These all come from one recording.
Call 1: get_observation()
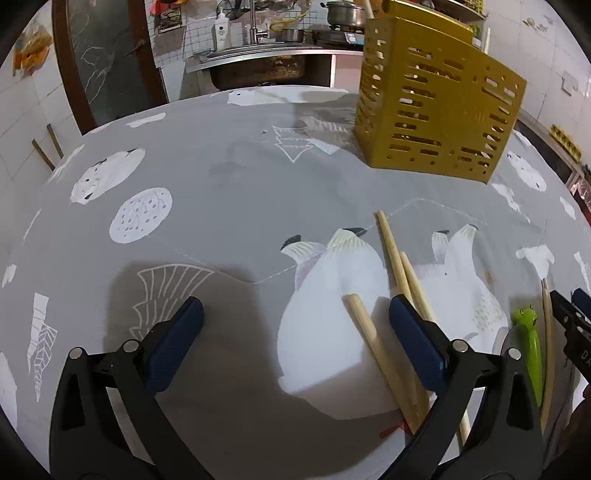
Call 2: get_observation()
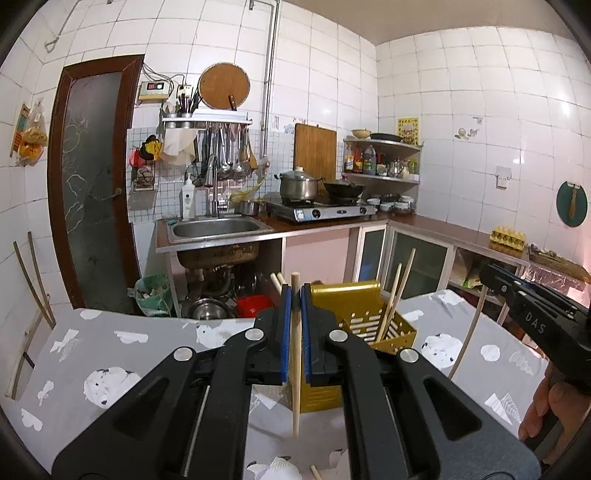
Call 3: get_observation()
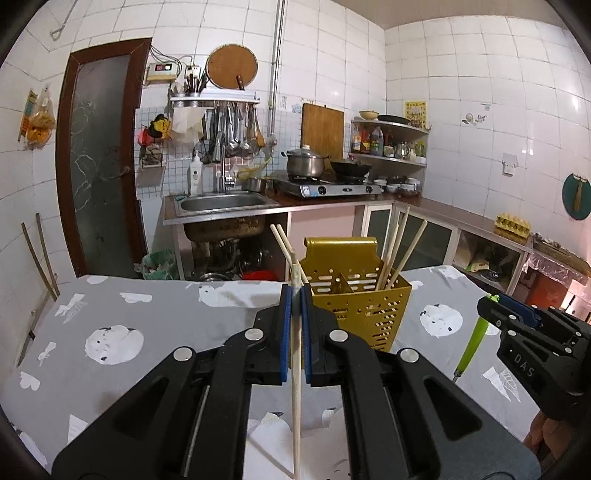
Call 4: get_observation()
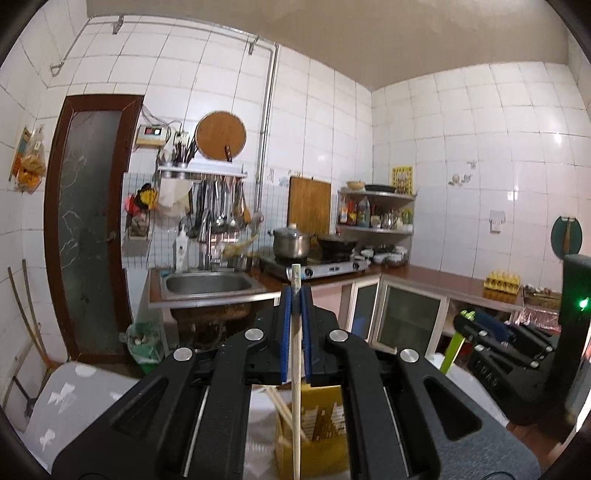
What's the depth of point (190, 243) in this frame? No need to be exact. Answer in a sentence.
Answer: The distance from the camera to point (190, 243) comes out to 137 cm.
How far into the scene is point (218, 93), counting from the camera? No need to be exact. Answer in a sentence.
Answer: Measured from the camera, point (218, 93) is 136 cm away.
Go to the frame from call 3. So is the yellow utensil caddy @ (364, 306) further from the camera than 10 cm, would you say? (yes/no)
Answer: yes
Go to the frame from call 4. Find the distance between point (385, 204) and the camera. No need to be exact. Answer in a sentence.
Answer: The depth of point (385, 204) is 209 cm.
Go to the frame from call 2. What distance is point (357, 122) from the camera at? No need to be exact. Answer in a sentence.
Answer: The photo places point (357, 122) at a depth of 201 cm.
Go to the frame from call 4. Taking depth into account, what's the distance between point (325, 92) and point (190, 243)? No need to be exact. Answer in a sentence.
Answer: The direct distance between point (325, 92) and point (190, 243) works out to 182 cm.
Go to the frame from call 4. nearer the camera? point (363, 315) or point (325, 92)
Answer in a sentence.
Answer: In the depth comparison of point (363, 315) and point (325, 92), the closer one is point (363, 315).
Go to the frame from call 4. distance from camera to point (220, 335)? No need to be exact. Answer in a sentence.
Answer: The distance between the lens and point (220, 335) is 125 cm.
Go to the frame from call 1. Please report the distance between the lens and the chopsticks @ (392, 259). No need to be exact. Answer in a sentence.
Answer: The chopsticks @ (392, 259) are at a depth of 13 cm.
